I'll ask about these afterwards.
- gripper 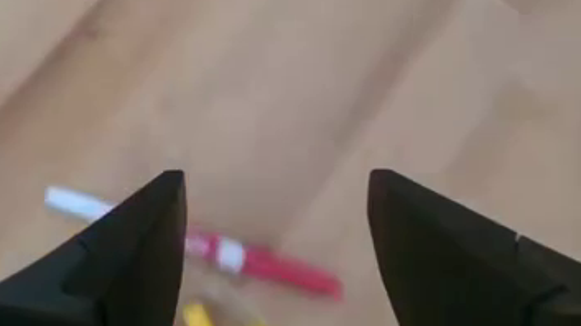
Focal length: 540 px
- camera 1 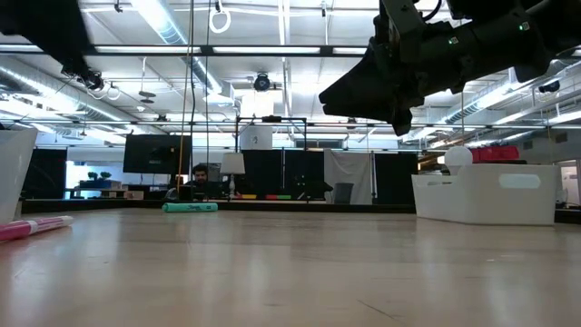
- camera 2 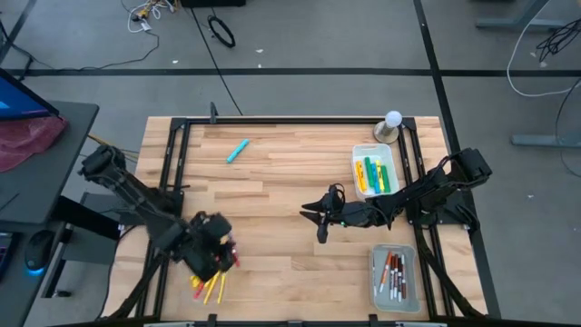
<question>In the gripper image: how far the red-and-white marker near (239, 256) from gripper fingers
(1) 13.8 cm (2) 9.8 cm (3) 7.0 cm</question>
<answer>1</answer>
